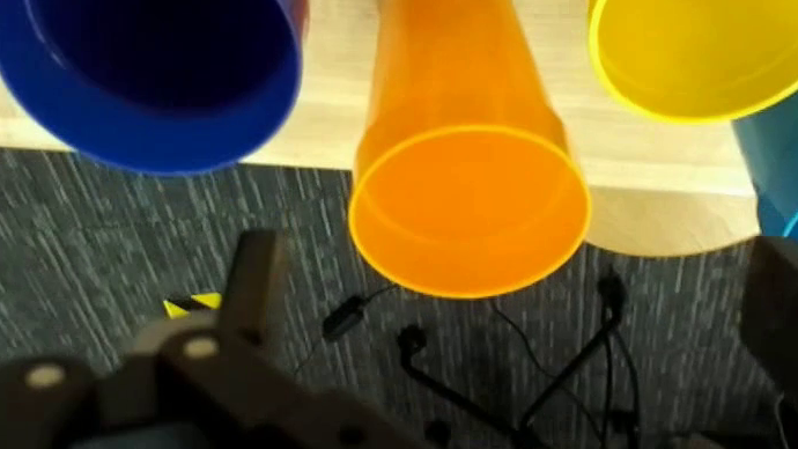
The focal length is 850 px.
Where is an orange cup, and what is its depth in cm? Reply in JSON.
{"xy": [468, 200], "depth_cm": 36.4}
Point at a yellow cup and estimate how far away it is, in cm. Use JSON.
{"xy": [724, 8], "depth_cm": 33.2}
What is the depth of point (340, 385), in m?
2.31
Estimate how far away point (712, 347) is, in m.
2.16
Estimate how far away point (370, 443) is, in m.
0.09
